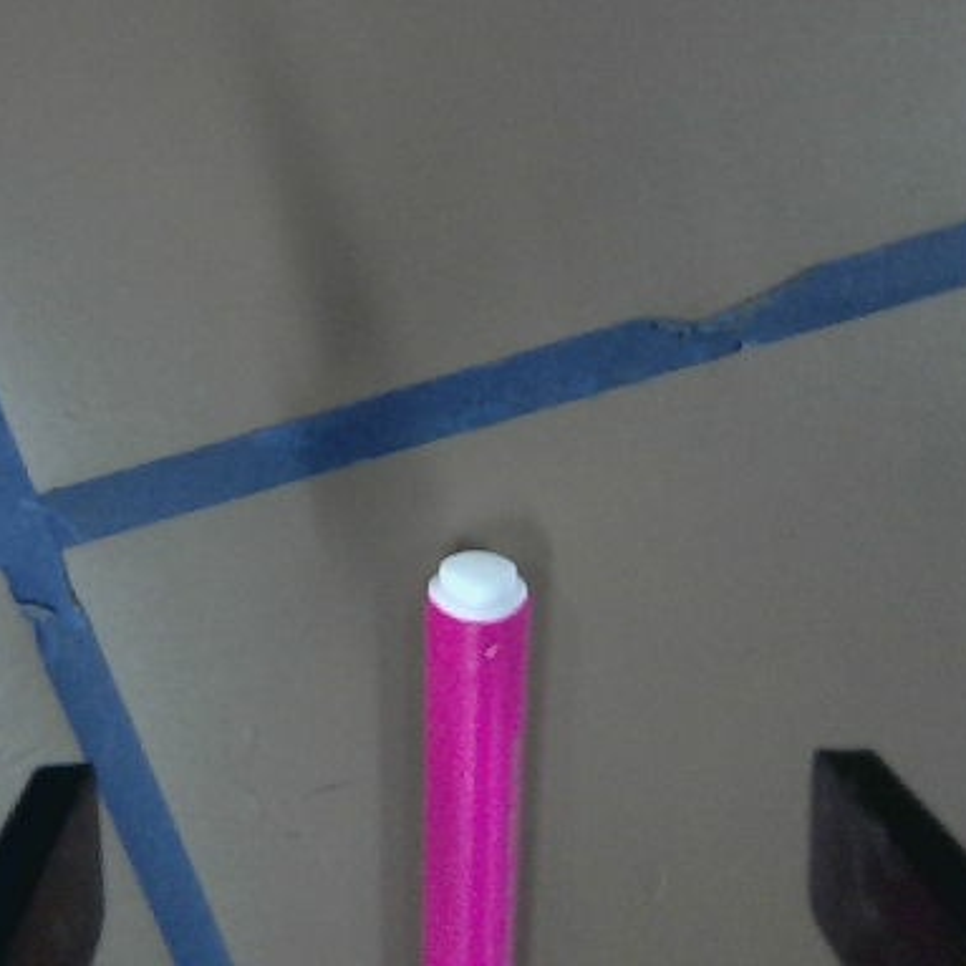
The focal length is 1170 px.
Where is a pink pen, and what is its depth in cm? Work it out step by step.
Pixel: (475, 593)
Edge pixels: (428, 757), (521, 758)
Size in the image = sqrt((521 - 428)^2 + (758 - 757)^2) = 93 px
True size: about 1.5 cm
Distance from the camera = focal length * true size / size in the image = 1170 * 1.5 / 93 = 18.9 cm
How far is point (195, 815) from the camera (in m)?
0.196
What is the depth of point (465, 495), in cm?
17.8
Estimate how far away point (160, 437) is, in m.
0.175
